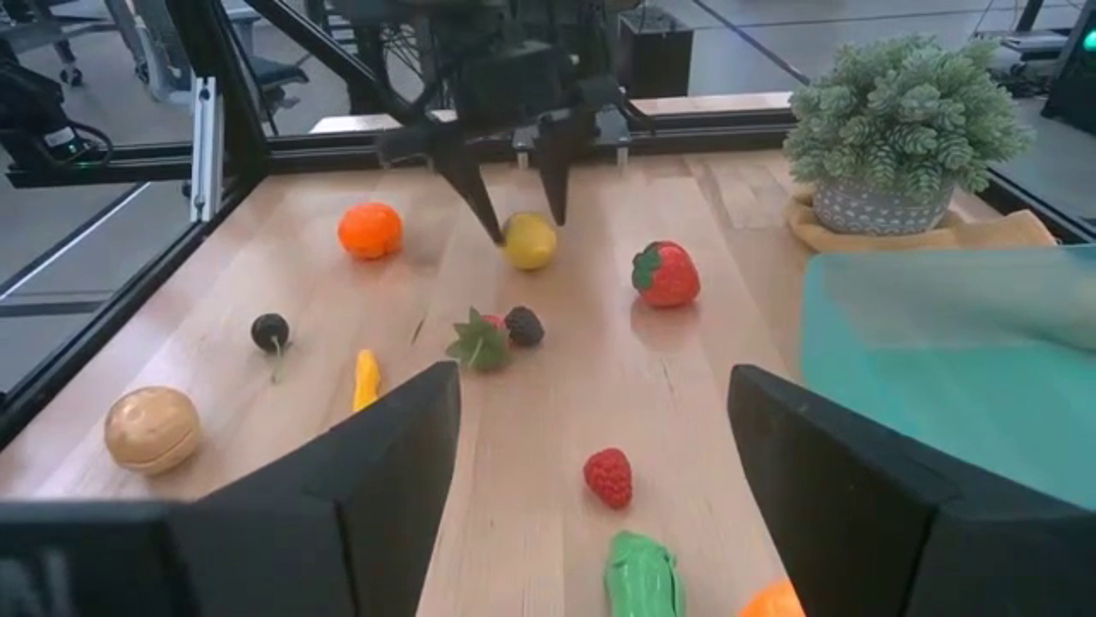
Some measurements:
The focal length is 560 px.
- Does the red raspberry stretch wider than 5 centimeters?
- No.
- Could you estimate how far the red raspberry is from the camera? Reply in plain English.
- Close to 27 centimeters.
